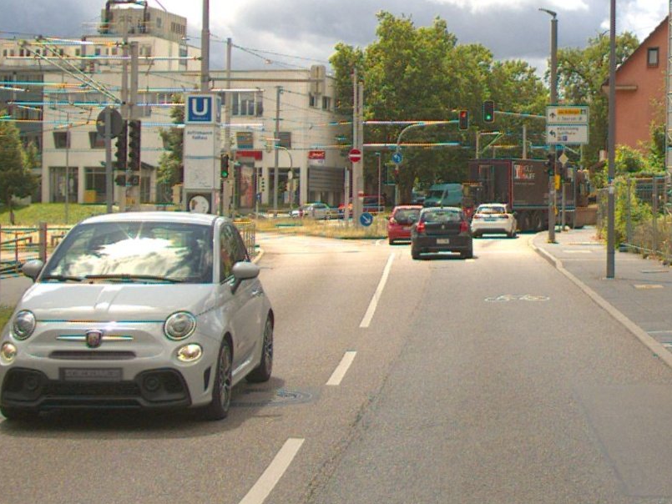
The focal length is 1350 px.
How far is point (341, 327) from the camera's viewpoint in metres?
19.0

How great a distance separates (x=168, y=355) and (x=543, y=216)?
6289 centimetres

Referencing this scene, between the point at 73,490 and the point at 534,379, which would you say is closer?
the point at 73,490

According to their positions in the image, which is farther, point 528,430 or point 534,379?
point 534,379

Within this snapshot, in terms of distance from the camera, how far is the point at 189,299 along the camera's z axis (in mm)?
10437

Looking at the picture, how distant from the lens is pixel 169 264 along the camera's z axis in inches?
507

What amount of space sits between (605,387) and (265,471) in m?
4.32

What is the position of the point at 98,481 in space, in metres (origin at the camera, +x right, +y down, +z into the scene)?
(-1.37, 1.27, 8.18)

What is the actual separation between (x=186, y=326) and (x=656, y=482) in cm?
404

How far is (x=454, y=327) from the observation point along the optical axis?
60.0 ft

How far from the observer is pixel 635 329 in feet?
54.5

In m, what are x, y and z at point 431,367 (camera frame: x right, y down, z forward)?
(0.96, 1.12, 13.72)

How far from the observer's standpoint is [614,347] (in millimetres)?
14783

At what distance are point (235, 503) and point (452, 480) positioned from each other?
1.25 meters

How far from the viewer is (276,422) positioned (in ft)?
33.7

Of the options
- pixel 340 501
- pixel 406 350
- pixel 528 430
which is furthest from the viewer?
pixel 406 350

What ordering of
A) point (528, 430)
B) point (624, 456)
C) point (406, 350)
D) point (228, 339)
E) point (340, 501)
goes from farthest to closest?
point (406, 350) → point (228, 339) → point (528, 430) → point (624, 456) → point (340, 501)

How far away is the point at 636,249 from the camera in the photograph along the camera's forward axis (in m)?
37.7

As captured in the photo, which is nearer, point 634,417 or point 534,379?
point 634,417

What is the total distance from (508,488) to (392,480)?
816 mm

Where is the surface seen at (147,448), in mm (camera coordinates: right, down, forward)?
(-1225, 1231, 9180)

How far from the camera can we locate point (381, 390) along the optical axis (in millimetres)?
12118

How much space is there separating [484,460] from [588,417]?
5.77ft
